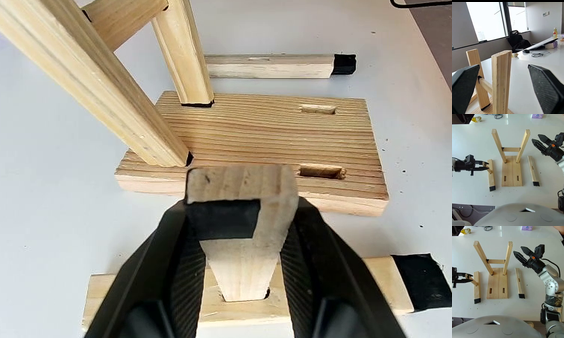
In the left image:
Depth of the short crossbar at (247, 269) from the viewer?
I'd say 9.2 centimetres.

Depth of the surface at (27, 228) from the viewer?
I'd say 19.5 centimetres.

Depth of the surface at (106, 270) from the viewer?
I'd say 16.7 centimetres.

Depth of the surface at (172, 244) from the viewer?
I'd say 6.3 centimetres.

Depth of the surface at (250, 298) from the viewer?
I'd say 11.9 centimetres.

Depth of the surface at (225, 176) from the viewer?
I'd say 6.8 centimetres.

